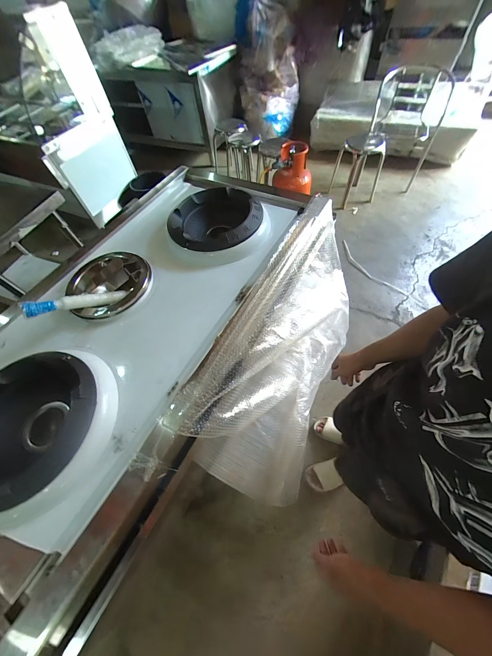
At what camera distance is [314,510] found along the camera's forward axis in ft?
3.723

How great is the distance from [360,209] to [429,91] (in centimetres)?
87.1

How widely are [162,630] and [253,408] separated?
105.8cm

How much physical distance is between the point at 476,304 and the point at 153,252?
93.6 centimetres

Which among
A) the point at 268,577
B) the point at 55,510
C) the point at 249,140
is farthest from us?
the point at 249,140

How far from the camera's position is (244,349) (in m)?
0.725

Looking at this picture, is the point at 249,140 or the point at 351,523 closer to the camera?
the point at 351,523

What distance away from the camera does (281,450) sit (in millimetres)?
915

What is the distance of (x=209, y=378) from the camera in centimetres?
65.1

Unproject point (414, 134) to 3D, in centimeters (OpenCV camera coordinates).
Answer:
(139.0, -159.8, 202.0)

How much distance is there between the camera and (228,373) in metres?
0.682

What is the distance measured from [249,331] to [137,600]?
1239 mm

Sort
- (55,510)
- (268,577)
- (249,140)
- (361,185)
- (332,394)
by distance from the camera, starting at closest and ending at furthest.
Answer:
(55,510), (268,577), (332,394), (249,140), (361,185)

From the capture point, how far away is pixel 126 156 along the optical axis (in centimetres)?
205.3

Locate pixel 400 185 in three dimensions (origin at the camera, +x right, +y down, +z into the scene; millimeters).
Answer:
(1361, -1259, 2157)

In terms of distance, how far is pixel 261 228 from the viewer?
1128 millimetres

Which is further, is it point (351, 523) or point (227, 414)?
point (351, 523)

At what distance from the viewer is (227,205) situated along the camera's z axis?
3.511 feet

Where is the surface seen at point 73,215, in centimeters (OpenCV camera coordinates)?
(-138.5, -90.5, 196.5)

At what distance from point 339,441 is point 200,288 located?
39.56 inches

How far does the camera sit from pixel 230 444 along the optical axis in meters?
0.901

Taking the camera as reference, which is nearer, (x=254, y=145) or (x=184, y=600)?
(x=184, y=600)

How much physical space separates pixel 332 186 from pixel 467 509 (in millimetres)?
2707
